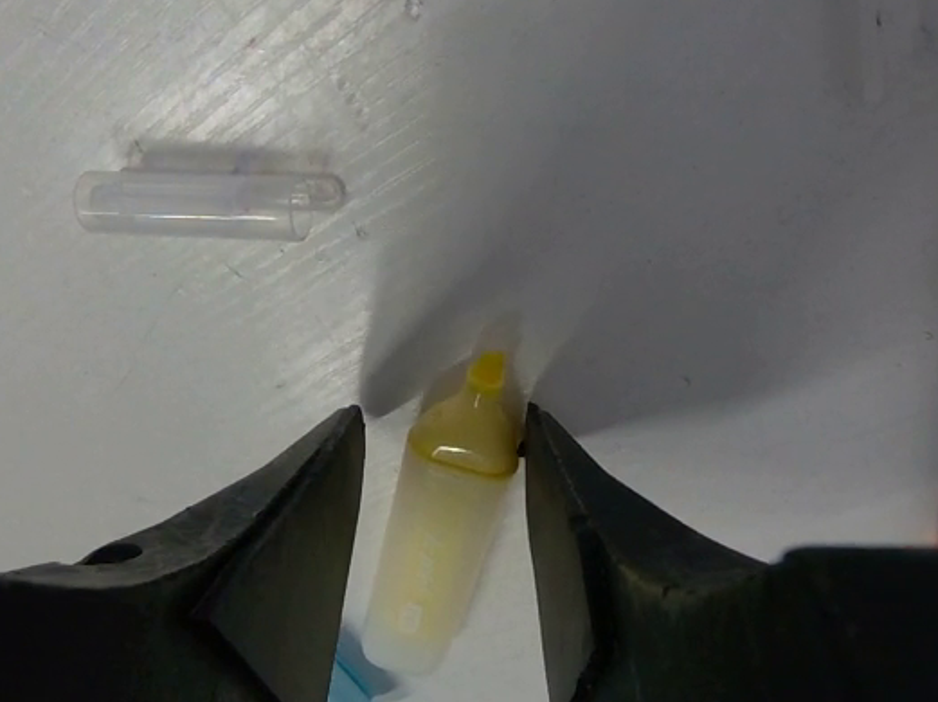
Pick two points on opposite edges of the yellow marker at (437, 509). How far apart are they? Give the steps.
Physical size ≈ 2.3 cm
Edges: (394, 498), (496, 524)
Apparent size = √((496 - 394)² + (524 - 498)²) = 105 px
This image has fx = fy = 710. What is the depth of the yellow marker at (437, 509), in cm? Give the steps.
Depth = focal length × physical size / apparent size = 710 × 2.3 / 105 = 15.6 cm
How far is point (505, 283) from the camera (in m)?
0.132
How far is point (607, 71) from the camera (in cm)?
10.9
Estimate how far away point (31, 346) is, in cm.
15.9
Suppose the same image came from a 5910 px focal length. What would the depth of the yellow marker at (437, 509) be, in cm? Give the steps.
Depth = focal length × physical size / apparent size = 5910 × 2.3 / 105 = 129.5 cm
